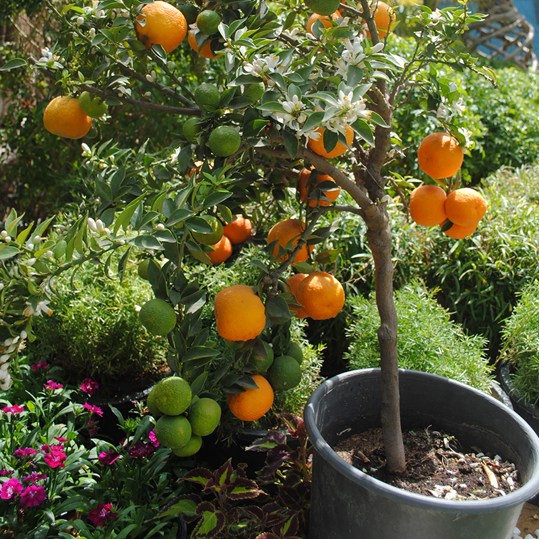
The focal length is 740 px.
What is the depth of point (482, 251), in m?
1.497
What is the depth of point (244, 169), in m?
0.906
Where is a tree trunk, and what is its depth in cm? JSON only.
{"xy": [387, 346], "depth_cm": 94.9}
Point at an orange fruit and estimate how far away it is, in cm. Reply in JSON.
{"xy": [238, 313], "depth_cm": 82.5}
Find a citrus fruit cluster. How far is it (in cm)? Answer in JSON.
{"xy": [436, 199], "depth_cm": 93.2}
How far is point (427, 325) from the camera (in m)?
1.224
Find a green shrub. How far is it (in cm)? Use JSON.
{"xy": [420, 339], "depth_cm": 120.7}
